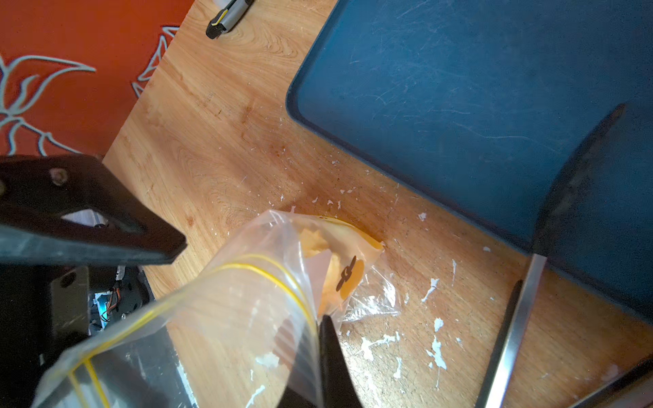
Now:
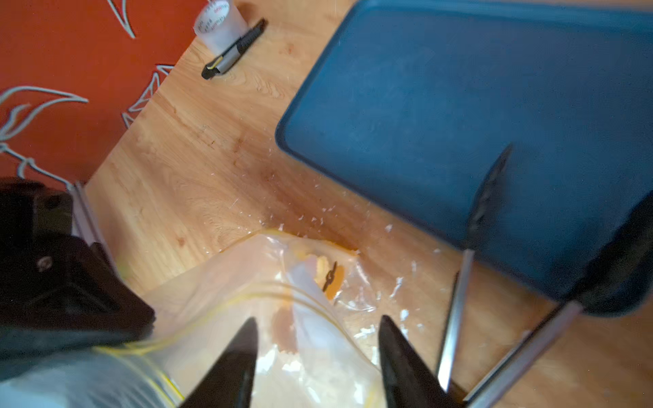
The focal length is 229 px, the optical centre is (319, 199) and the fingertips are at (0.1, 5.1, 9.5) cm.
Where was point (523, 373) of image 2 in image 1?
out of view
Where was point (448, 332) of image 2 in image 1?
[501, 356]
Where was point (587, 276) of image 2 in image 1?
out of view
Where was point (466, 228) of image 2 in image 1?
[535, 224]
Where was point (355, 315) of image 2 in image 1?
[376, 318]
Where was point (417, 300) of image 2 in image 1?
[456, 309]
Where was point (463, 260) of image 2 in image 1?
[529, 268]
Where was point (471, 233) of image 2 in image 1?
[545, 232]
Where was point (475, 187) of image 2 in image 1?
[554, 166]
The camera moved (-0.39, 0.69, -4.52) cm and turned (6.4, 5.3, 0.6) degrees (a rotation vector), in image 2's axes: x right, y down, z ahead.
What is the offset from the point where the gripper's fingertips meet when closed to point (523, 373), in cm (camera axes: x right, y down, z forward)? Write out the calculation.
Match in image 1: out of view, so can't triangulate
Estimated depth: about 16.9 cm
Right of the camera: about 15.1 cm
Down from the camera: about 12.0 cm
From the fingertips = (right, down, depth) - fingertips = (15.1, 12.0, 16.9) - (0.1, 5.1, 9.5) = (15.0, 6.9, 7.4) cm
If I closed now, would that point be between the fingertips? no
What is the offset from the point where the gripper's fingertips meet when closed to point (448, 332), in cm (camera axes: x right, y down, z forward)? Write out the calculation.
Match in image 1: (501, 356)
Lens distortion: small
With the camera's turn undone = (501, 356) rotated by (-6.4, -5.3, -0.6) degrees = (484, 382)
Disparity in y = 382 - 332 = 50 px
Pixels from centre = 382 - 199 = 183 px
Depth = (focal length * move down - pixels from centre * move ahead) / disparity = (229 * 0.69 - 183 * (-4.52)) / 50 = (158.01 - (-827.16)) / 50 = 985.17 / 50 = 19.7 cm
Right of the camera: about 11.1 cm
Down from the camera: about 10.7 cm
From the fingertips = (right, down, depth) - fingertips = (11.1, 10.7, 19.7) - (0.1, 5.1, 9.5) = (11.0, 5.6, 10.2) cm
If I closed now, would that point be between the fingertips? no
